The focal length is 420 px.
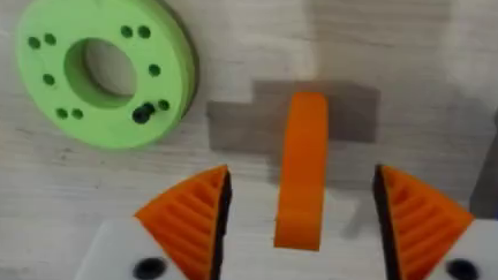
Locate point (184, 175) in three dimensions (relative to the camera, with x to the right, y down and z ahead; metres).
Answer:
(-0.040, 0.023, 0.272)

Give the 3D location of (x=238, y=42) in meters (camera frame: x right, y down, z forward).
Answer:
(-0.005, -0.052, 0.229)

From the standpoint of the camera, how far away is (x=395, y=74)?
22.3 centimetres

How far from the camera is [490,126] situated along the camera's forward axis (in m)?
0.227

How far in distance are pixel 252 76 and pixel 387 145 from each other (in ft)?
0.292

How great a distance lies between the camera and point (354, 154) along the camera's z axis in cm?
24.8

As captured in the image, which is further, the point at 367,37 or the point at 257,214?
the point at 257,214

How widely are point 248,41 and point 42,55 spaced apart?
0.343ft

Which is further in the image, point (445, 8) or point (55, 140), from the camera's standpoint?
point (55, 140)

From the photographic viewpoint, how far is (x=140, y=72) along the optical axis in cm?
22.3

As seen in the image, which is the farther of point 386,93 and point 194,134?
point 194,134

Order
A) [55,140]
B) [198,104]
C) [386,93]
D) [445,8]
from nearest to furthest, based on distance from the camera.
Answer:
1. [445,8]
2. [386,93]
3. [198,104]
4. [55,140]

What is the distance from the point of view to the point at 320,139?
0.185 metres

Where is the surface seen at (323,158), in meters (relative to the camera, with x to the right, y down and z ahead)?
(0.032, 0.008, 0.178)

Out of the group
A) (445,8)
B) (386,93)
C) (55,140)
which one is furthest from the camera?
(55,140)

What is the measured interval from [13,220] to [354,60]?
253mm

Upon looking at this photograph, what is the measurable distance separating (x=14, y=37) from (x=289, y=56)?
15.0 centimetres

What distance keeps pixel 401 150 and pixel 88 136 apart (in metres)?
0.179

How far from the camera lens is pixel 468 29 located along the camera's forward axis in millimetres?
207

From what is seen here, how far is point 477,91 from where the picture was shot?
22.0 centimetres

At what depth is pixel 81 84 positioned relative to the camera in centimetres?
24.1

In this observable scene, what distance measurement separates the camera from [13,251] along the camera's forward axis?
32.1 centimetres

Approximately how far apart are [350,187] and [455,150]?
67mm
